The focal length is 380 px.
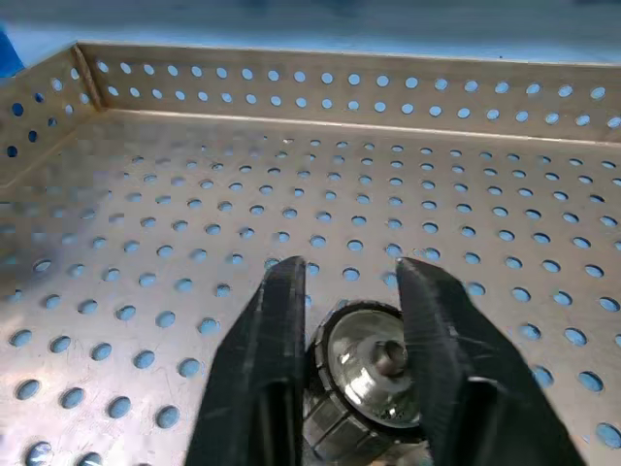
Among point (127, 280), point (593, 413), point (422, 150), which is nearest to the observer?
point (593, 413)

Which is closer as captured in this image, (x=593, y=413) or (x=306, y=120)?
(x=593, y=413)

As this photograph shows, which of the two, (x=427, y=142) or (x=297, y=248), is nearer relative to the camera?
(x=297, y=248)

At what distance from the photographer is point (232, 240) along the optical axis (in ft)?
0.510

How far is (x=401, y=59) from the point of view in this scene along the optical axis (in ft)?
0.640

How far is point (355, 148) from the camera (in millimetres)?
200

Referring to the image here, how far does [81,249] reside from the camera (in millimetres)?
153

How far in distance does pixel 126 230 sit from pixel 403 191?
0.122m

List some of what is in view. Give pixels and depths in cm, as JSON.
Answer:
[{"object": "small shiny silver metal roller", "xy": [374, 374], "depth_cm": 8.5}]

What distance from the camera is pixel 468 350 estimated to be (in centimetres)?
6.5

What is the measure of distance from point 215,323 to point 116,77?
0.178 metres

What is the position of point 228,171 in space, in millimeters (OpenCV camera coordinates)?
(-39, -32, 188)

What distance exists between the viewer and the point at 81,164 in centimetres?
19.5

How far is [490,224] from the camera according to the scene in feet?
0.520

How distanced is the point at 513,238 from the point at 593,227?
1.39 inches

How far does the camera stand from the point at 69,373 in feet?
0.381

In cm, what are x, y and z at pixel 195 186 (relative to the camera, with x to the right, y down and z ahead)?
(-5.3, -2.3, 18.0)

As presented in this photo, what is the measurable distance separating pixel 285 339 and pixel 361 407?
0.090ft
